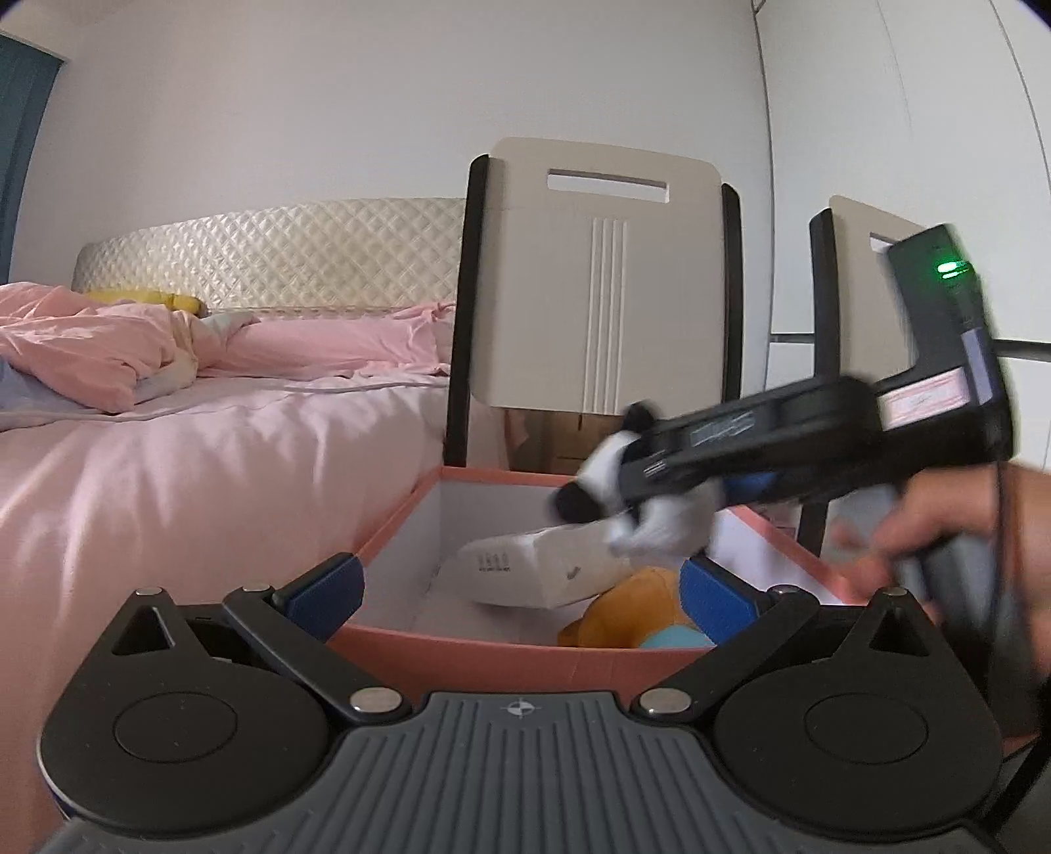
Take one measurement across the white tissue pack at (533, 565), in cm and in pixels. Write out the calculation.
True size: about 5.6 cm
Opposite edges: (528, 532), (541, 607)
Size in pixels = sqrt((541 - 528)^2 + (607 - 532)^2) = 76 px
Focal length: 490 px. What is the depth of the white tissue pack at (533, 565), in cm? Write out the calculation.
Distance from the camera = focal length * true size / size in pixels = 490 * 5.6 / 76 = 36.1 cm
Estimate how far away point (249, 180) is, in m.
1.329
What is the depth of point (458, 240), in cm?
126.6
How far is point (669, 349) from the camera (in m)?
0.538
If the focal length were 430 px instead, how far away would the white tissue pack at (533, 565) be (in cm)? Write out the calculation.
Distance from the camera = focal length * true size / size in pixels = 430 * 5.6 / 76 = 31.7 cm
